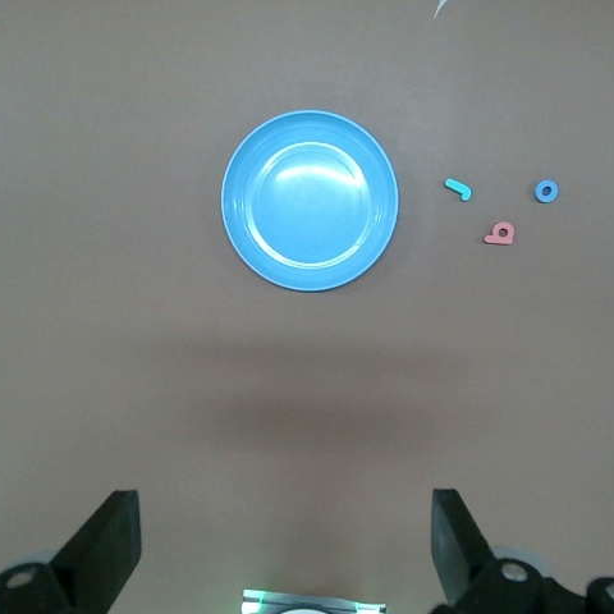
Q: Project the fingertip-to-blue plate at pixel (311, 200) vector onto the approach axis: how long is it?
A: About 42.0 cm.
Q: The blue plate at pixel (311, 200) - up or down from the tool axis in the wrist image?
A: Up, in the camera frame.
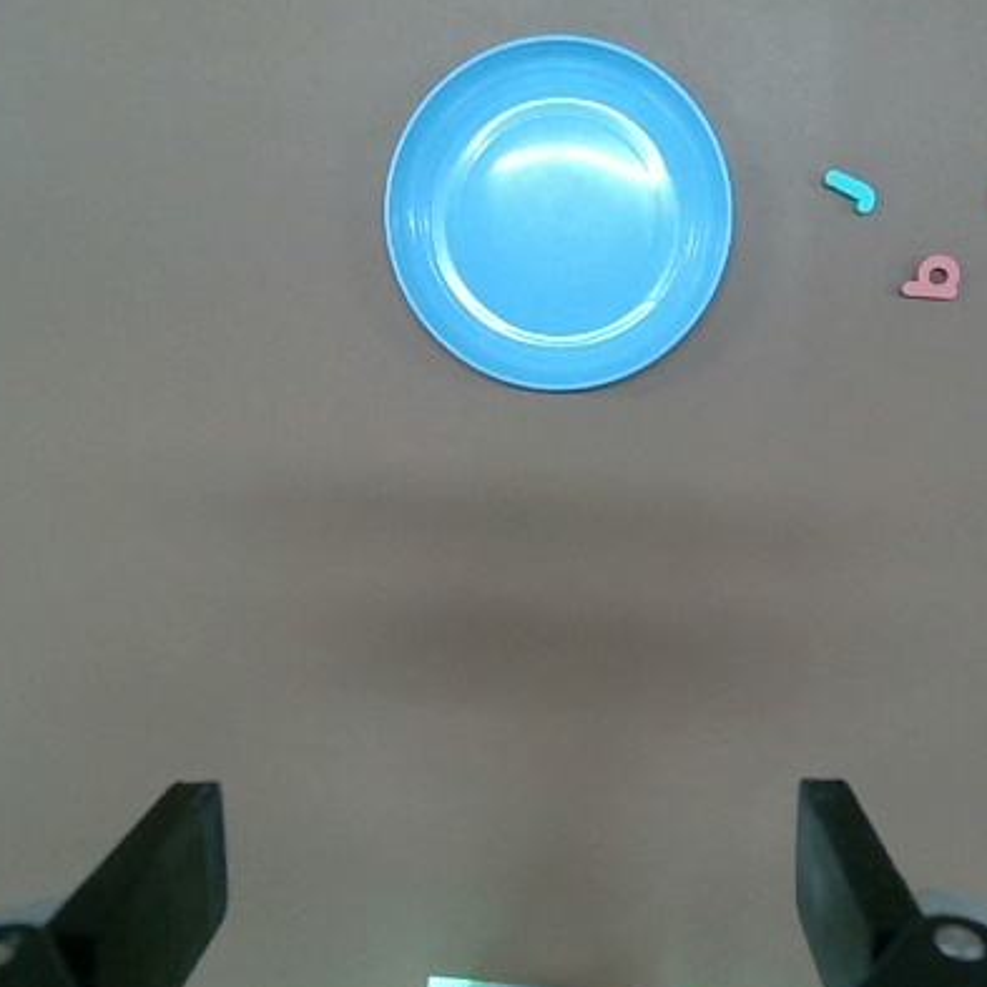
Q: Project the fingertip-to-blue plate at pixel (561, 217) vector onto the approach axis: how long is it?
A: About 42.0 cm.
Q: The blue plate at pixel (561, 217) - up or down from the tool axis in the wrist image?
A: Up, in the camera frame.
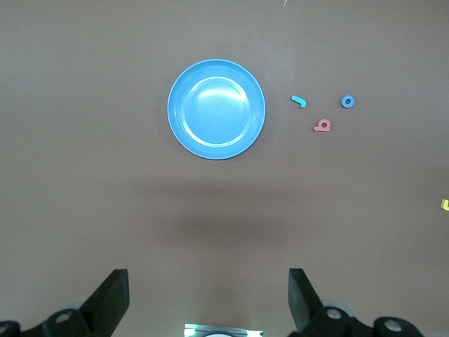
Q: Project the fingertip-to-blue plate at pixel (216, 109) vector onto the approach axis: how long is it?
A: About 41.4 cm.
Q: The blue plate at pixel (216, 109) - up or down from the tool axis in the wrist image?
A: Up, in the camera frame.
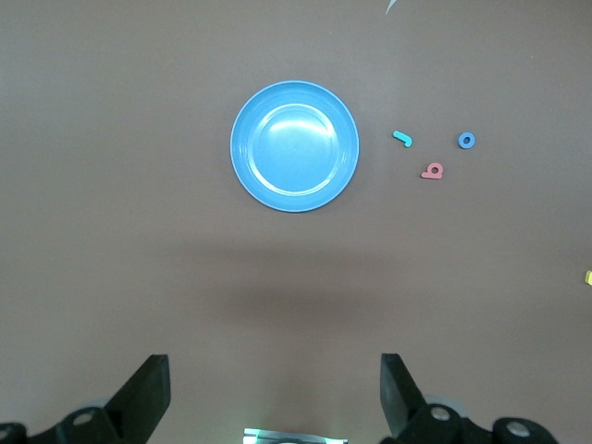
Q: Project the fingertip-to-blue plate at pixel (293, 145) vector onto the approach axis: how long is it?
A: About 41.7 cm.
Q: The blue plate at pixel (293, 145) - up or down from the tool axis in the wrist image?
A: Up, in the camera frame.
